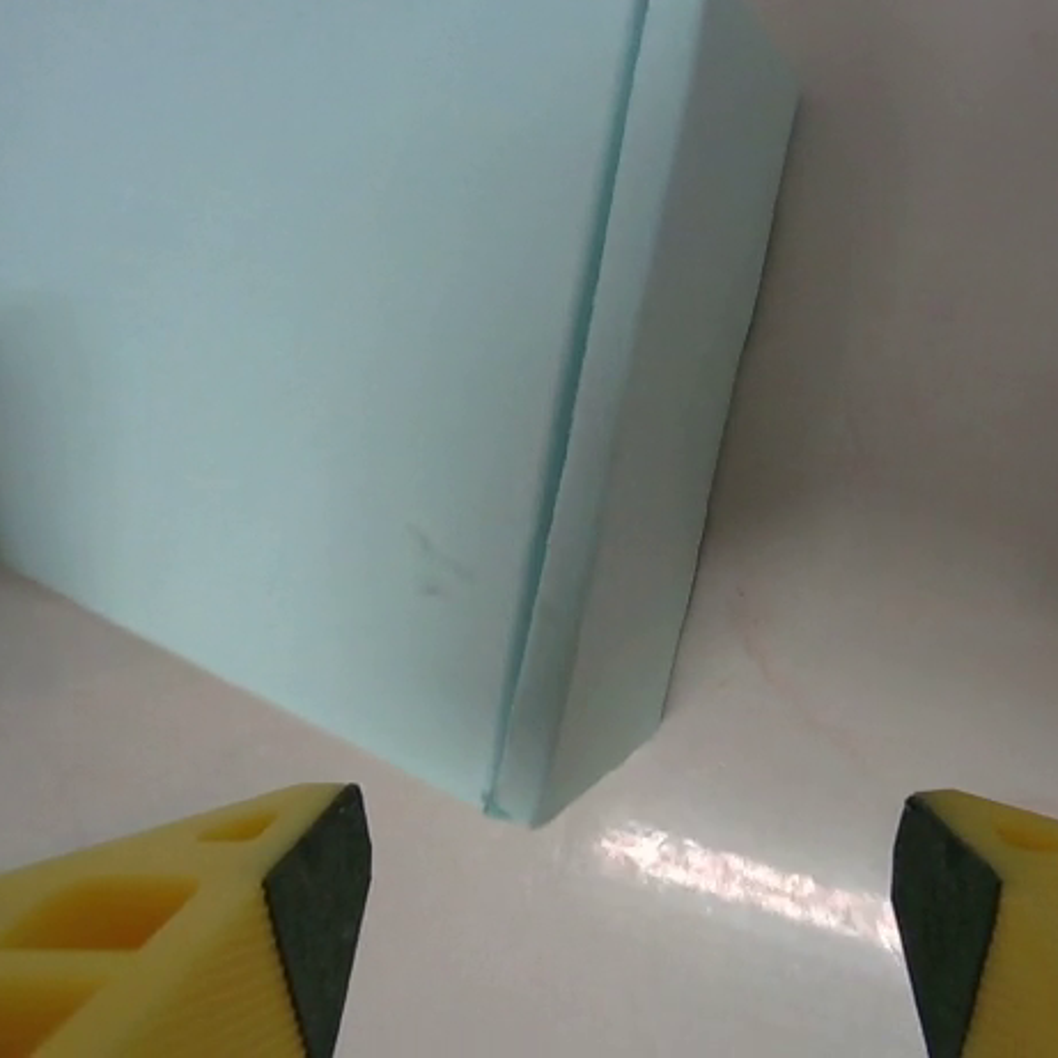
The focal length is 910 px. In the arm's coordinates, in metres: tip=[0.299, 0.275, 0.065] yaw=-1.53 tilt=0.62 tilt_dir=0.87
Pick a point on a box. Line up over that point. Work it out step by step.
Box: pixel (340, 278)
Spot straight below the gripper: (784, 709)
Gap right in the image ~ -0.049 m
Gap up in the image ~ 0.062 m
Image right, in the arm's axes = (cos(yaw), sin(yaw)) = (cos(-1.53), sin(-1.53)) = (0.041, -0.999)
Image up, in the arm's axes = (-sin(yaw), cos(yaw)) = (0.999, 0.041)
Move = gap right * image right + gap up * image up = -0.049 * (0.041, -0.999) + 0.062 * (0.999, 0.041) = (0.060, 0.051) m
New position = tip + move = (0.299, 0.275) + (0.060, 0.051) = (0.359, 0.326) m
Distance to move = sqrt(0.060**2 + 0.051**2) = 0.079 m
Lined up already (within 0.02 m)? 0.079 >= 0.02, so no
